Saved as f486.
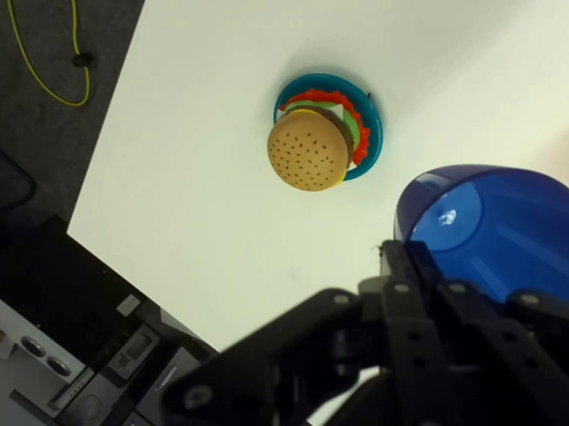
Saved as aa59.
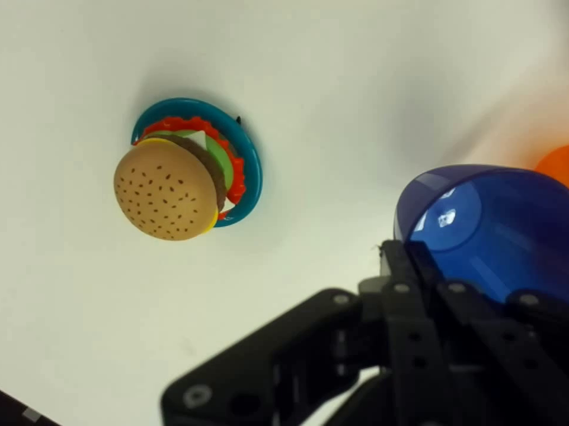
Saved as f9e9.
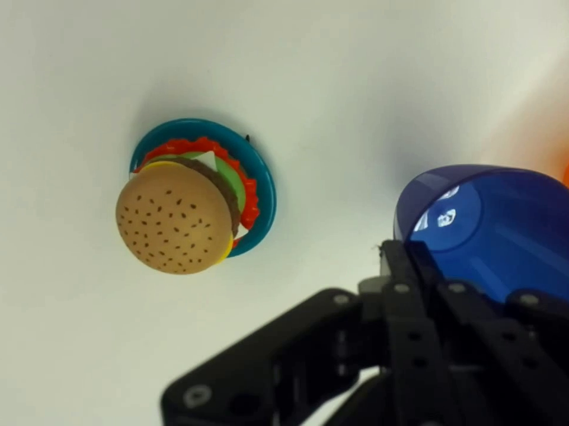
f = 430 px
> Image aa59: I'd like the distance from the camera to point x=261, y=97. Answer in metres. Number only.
0.29
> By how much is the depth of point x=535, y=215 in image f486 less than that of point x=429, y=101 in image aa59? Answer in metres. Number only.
0.08
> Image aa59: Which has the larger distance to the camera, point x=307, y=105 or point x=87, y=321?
point x=87, y=321
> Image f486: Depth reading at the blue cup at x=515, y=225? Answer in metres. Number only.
0.19
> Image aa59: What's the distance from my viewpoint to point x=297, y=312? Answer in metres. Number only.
0.12
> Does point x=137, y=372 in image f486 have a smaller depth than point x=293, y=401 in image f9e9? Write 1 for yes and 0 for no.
0
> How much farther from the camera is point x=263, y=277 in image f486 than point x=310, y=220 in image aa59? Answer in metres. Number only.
0.21
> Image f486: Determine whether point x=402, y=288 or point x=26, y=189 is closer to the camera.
point x=402, y=288
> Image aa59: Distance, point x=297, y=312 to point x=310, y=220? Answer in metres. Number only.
0.21
